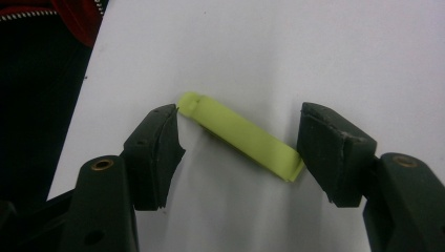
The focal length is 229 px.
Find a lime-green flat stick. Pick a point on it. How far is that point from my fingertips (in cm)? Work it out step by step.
Where the fingertips would meet: at (240, 139), depth ≈ 11.2 cm
Lime-green flat stick: at (241, 136), depth ≈ 9.9 cm
Forward = object depth - fingertip depth = 9.9 - 11.2 = -1.3 cm
Right of the fingertips ≈ 0.0 cm
Down from the fingertips ≈ -0.2 cm
Distance = √(forward² + right² + down²) = √((-1.3)² + 0.0² + (-0.2)²) = 1.3 cm
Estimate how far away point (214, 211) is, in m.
0.105
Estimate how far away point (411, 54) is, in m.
0.107
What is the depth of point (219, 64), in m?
0.123
